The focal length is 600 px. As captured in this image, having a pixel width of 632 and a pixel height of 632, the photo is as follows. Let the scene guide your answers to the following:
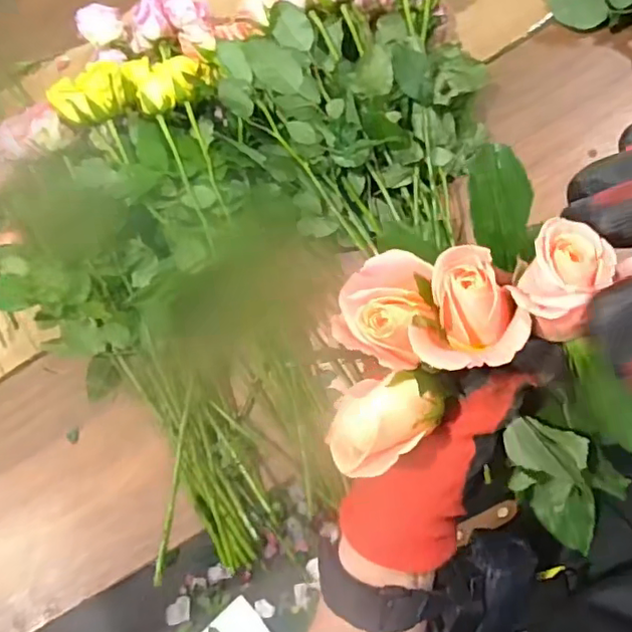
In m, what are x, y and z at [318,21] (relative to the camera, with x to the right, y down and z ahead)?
(0.007, -0.303, 0.621)

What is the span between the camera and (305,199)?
0.59m

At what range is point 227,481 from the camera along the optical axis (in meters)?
0.64

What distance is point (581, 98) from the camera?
2.057 ft

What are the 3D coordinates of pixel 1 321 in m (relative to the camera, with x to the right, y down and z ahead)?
(-0.357, 0.006, 0.757)

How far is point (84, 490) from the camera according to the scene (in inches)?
27.80

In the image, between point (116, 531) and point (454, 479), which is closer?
point (454, 479)

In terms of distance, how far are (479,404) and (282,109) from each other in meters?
0.49

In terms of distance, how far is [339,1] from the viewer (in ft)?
1.99

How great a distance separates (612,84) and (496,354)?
56.8cm

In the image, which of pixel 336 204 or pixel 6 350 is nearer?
pixel 336 204

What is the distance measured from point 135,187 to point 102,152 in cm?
6.9

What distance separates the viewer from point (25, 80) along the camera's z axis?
0.81m

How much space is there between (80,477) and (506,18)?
0.70 metres

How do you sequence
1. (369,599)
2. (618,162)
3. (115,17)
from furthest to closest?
(115,17), (369,599), (618,162)

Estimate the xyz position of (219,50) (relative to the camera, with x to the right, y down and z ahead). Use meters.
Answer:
(-0.093, -0.270, 0.630)

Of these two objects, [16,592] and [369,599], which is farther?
[16,592]

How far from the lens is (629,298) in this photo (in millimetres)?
151

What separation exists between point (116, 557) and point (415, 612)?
1.545 feet

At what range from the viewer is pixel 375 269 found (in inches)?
8.59

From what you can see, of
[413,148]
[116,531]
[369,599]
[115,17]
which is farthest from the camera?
[115,17]

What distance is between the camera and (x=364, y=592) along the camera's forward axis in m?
0.28

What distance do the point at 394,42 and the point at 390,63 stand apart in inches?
1.54
